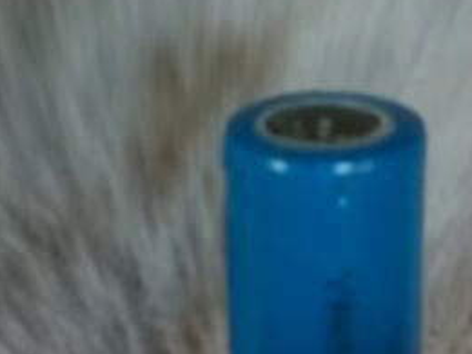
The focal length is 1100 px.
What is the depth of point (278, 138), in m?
0.077
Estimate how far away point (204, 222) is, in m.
0.139
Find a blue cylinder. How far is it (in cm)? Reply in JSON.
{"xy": [324, 166], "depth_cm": 7.3}
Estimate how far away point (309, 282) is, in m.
0.075
